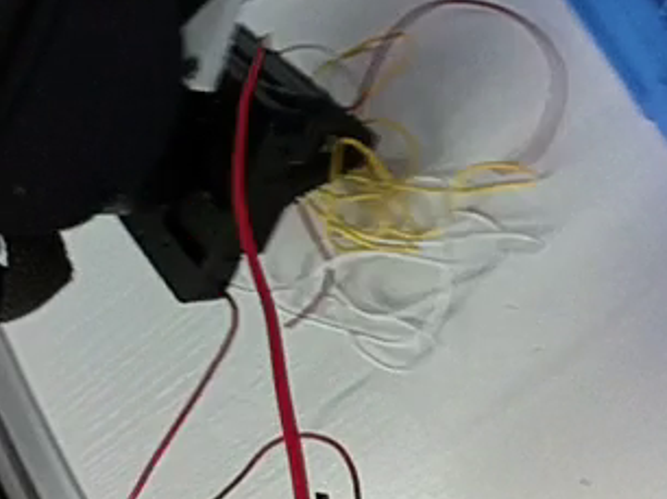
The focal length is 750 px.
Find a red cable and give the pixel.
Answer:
(267, 301)

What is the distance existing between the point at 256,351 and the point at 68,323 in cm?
9.2

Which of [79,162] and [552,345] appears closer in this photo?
[79,162]

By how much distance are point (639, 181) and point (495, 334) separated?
7.9 centimetres

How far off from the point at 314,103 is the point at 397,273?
96 mm

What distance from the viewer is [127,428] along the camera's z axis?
30.6 centimetres

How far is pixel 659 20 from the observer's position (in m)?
0.22

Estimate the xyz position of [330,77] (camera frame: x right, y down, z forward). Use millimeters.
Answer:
(-1, -72, 309)

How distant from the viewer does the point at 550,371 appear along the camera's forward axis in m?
0.27

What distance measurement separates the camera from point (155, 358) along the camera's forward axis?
0.31m

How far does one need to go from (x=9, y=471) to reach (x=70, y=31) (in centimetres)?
27.5

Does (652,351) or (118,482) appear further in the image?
(118,482)

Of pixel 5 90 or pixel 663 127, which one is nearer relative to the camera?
pixel 5 90

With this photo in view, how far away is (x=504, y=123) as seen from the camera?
0.936 feet

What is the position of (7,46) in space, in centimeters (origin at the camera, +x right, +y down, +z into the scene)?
(-4.7, -2.9, 9.9)

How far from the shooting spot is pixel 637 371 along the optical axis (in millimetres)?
256

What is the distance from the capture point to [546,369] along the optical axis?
265 mm

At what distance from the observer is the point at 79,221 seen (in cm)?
11.4
